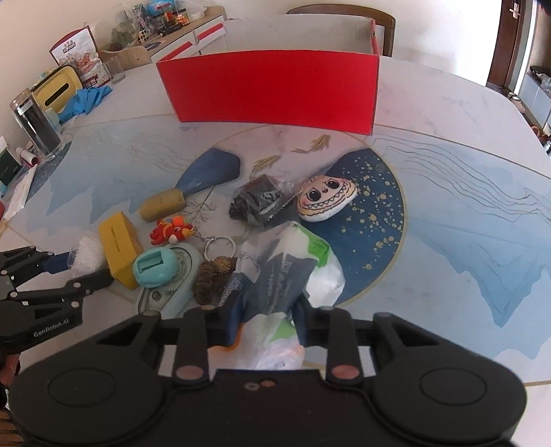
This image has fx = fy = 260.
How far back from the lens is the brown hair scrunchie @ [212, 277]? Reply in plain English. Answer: 197 mm, roughly.
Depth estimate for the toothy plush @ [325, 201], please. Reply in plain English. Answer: Somewhere near 211 mm.
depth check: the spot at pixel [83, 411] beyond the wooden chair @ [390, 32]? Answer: no
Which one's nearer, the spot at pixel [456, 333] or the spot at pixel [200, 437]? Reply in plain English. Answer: The spot at pixel [200, 437], I think.
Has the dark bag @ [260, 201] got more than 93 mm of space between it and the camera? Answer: yes
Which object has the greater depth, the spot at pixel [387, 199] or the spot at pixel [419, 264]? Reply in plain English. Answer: The spot at pixel [387, 199] sits farther back.
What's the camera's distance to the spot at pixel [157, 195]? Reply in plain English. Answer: Roughly 262 mm from the viewpoint.
